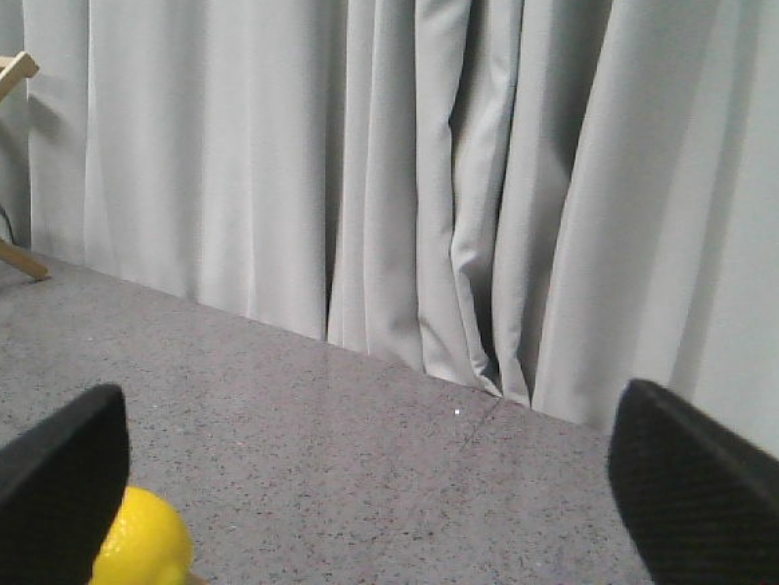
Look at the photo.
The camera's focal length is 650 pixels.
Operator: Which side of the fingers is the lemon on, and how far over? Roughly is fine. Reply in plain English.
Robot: It comes to 11 cm left.
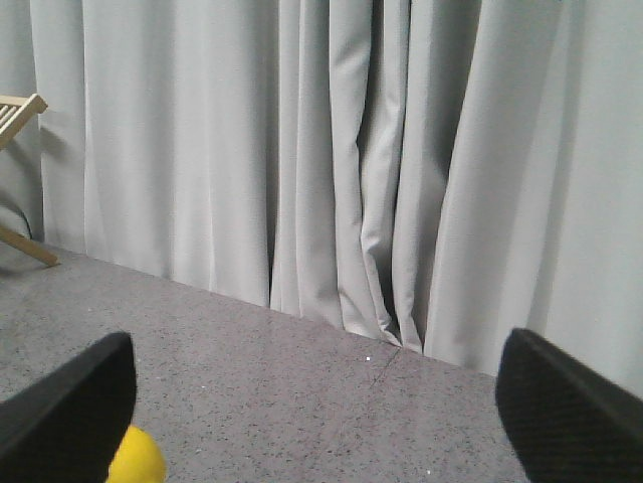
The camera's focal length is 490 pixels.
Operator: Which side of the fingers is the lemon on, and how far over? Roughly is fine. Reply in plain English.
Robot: It comes to 12 cm left.
